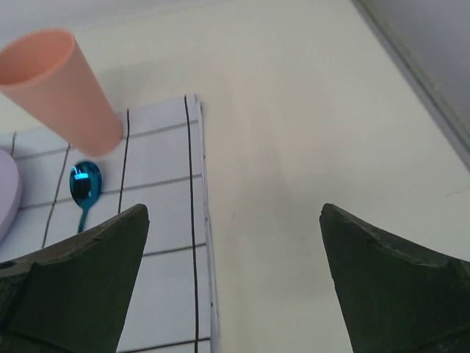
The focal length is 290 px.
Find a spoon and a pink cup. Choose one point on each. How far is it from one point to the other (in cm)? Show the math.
Spoon: pixel (85, 179), depth ≈ 31.8 cm
Pink cup: pixel (48, 77), depth ≈ 25.6 cm
Offset across the image ≈ 9.3 cm
Depth offset = 31.8 − 25.6 = 6.2 cm
Distance = √(offset across the image² + depth offset²) = √(9.3² + 6.2²) = 11.2 cm
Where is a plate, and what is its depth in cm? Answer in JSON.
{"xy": [10, 180], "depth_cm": 34.7}
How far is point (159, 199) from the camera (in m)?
0.317
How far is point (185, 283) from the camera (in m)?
0.263
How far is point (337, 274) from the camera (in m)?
0.125
